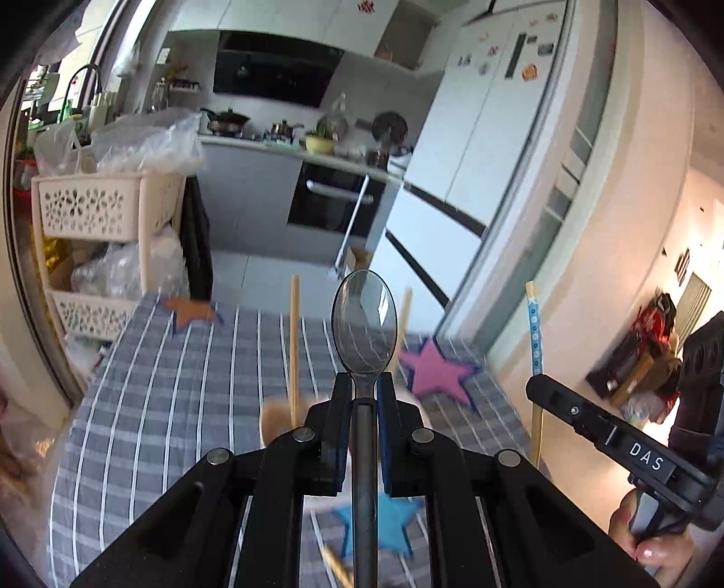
What depth would a depth sensor at the camera report for the spoon seen at 364,324, in meters?
Answer:
About 0.139 m.
distance from camera to the point at 267,209, in meters?
Answer:
About 1.689 m.
How far does the point at 506,509 lie from the point of view of this shot, in meters?
Answer:
About 0.049 m.
Does the gap between the lens and the point at 349,508 exceed 0.4 m? Reply YES or NO.
Answer:
NO.
Seen from the camera, which is farther off, the point at 575,169 or the point at 358,352?
Answer:
The point at 575,169.
How far does the camera sit from the point at 378,321, in meters?
Answer:
About 0.140 m.
Is the point at 371,190 nearer than 1 m to the camera or not? Reply YES or NO.
Answer:
NO.
Next, the distance between the spoon seen at 364,324 and the point at 358,352. (in meters)
Answer:
About 0.015 m.
